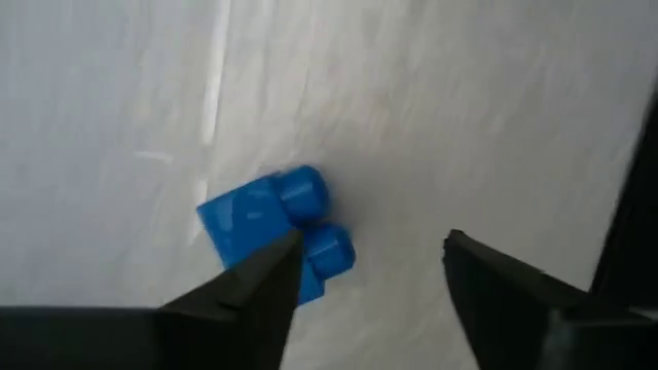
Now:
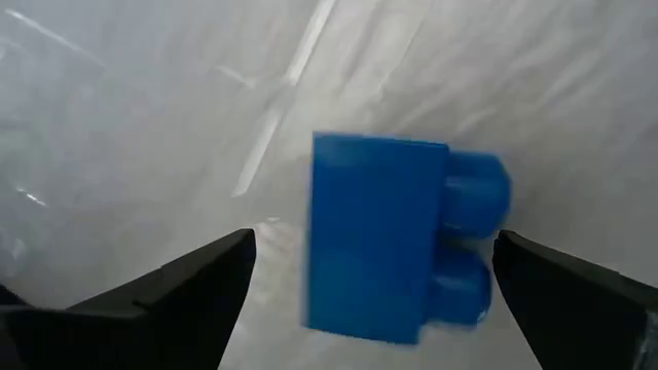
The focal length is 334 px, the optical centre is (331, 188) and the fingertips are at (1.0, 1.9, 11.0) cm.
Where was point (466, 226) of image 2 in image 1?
[306, 213]
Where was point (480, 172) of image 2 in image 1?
[300, 178]
